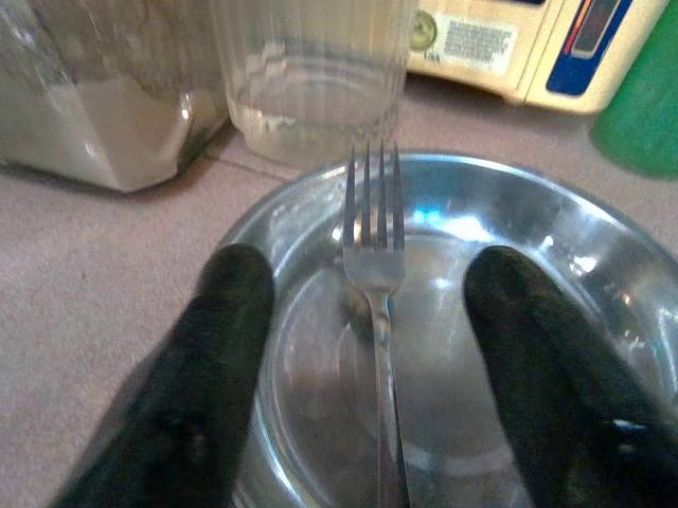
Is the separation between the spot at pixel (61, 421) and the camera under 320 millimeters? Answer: yes
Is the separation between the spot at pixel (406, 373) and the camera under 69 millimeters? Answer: no
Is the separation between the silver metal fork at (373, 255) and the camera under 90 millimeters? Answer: no
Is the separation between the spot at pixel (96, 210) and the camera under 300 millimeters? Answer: yes
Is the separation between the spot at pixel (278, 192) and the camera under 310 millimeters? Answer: yes
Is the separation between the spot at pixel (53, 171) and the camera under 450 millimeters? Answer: yes
